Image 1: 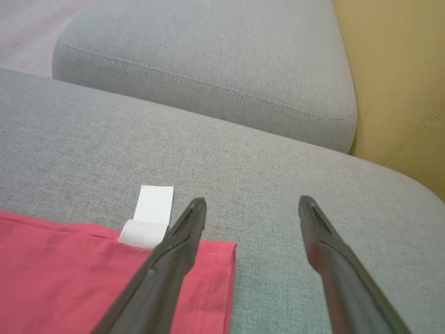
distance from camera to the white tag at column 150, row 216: 174 mm
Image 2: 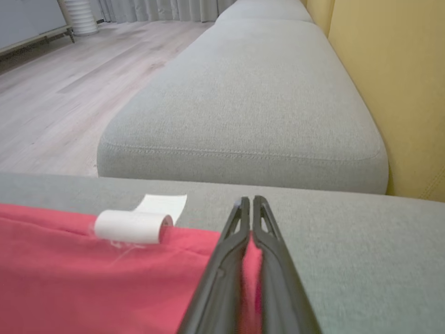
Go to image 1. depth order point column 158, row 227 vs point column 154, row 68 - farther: point column 154, row 68
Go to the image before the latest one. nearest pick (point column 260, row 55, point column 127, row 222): point column 127, row 222
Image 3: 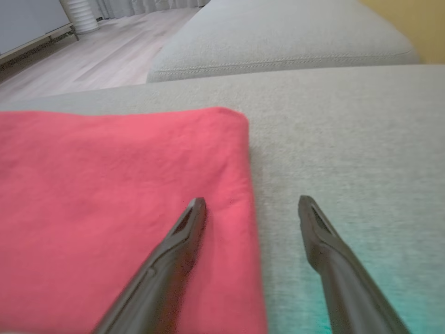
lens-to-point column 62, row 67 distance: 1917 mm
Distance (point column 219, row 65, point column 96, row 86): 1306 mm
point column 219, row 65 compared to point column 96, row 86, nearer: point column 219, row 65
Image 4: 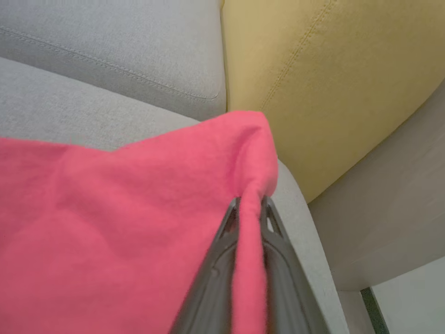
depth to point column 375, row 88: 370 mm
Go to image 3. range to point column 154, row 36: 2204 mm
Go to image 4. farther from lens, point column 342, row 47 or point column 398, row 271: point column 398, row 271
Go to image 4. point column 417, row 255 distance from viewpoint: 469 mm
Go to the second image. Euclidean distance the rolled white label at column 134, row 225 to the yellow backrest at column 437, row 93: 430 mm
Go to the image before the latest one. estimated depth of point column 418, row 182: 115 mm
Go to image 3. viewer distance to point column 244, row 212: 99 mm
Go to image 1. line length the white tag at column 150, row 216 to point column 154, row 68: 281 mm
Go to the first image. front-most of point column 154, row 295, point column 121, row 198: point column 154, row 295
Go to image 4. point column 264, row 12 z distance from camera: 484 mm
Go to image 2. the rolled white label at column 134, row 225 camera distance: 179 mm
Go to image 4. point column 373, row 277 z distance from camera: 568 mm
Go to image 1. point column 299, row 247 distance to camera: 178 mm
